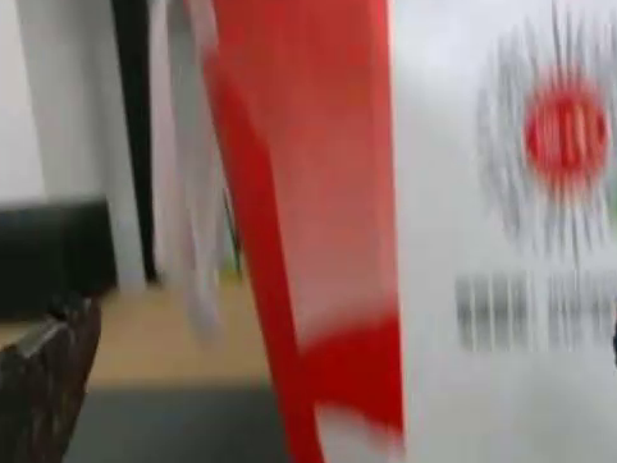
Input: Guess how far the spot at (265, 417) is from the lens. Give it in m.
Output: Roughly 0.508 m.
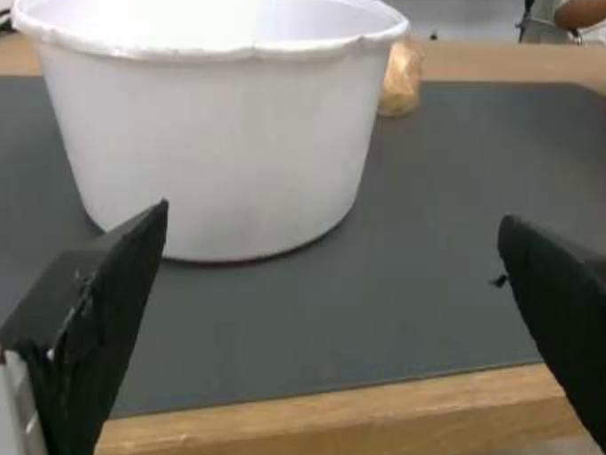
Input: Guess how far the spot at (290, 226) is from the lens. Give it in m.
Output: Roughly 0.249 m.
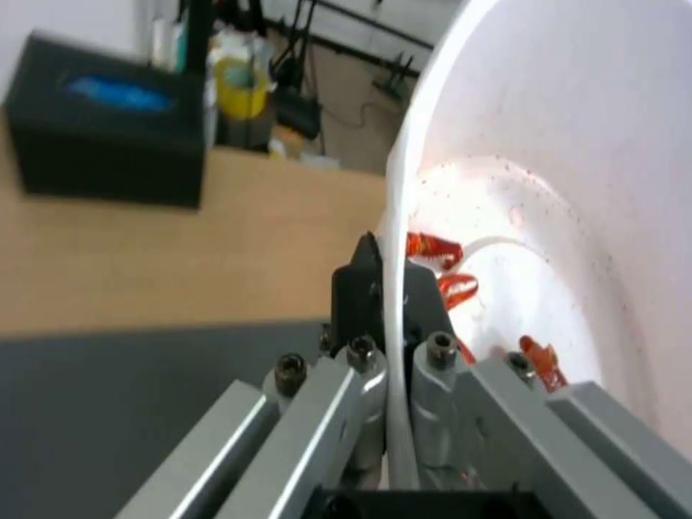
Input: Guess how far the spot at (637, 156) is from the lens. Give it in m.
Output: Roughly 0.195 m.
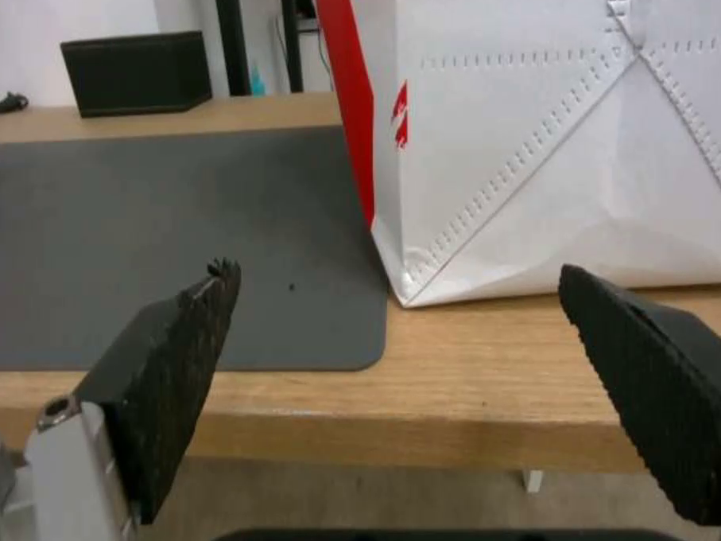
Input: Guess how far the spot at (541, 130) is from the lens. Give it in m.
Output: Roughly 0.183 m.
